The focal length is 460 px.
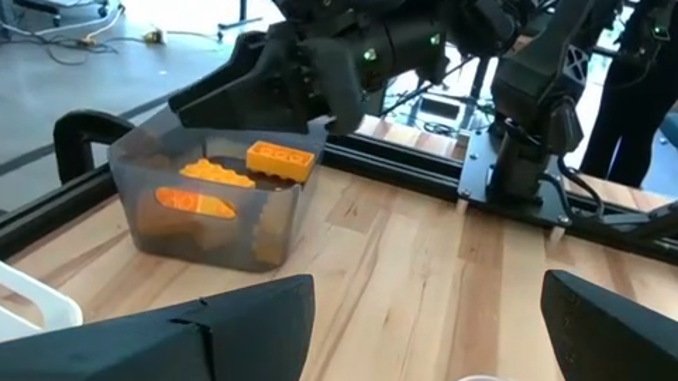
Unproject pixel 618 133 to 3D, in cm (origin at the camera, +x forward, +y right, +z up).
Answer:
(185.2, 119.8, 24.7)

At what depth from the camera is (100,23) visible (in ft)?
12.137

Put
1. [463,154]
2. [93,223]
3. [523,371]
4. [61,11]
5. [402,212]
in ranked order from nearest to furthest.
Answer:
[523,371]
[93,223]
[402,212]
[463,154]
[61,11]

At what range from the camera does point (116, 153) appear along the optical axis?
0.347 meters

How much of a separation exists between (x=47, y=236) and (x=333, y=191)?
25.6 centimetres

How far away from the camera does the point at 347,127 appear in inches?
11.16

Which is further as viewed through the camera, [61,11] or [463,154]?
[61,11]

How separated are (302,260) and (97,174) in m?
0.202

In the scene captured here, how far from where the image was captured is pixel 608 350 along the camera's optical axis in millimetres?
73

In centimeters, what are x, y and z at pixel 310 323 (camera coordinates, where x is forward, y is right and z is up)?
(10.2, -0.6, -3.0)

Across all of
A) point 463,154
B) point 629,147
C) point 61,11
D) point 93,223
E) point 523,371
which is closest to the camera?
point 523,371

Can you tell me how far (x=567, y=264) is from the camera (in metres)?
0.436

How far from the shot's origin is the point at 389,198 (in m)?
0.504

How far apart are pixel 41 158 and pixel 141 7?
2.381 meters

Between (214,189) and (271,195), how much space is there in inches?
1.54

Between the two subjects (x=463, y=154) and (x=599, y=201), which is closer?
(x=599, y=201)

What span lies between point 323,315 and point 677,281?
0.373m

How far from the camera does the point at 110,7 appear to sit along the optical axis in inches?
153.44

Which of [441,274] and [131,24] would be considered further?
[131,24]

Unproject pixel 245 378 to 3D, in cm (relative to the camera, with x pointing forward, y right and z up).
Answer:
(6.9, -1.4, -2.9)

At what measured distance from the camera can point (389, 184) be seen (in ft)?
1.735

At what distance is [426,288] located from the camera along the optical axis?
15.02 inches

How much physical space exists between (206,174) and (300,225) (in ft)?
0.333
